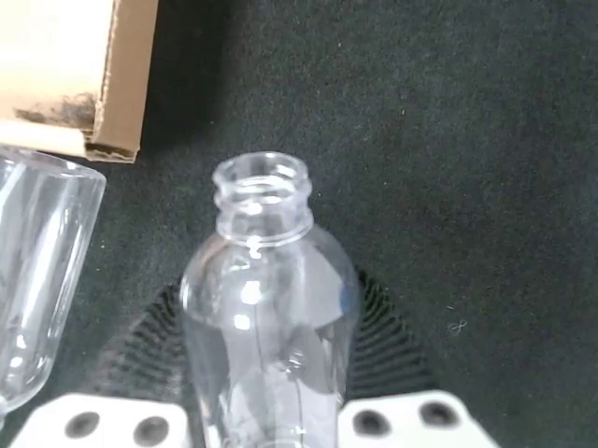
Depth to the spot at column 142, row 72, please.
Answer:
0.158 m.
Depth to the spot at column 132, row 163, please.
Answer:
0.169 m.
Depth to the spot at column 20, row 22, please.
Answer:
0.158 m.
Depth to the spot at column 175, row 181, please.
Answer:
0.172 m.
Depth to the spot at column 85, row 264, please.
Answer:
0.172 m.
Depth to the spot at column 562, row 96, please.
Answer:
0.181 m.
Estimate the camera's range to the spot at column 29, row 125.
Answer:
0.114 m.
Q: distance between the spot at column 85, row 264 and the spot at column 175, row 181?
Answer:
0.049 m.
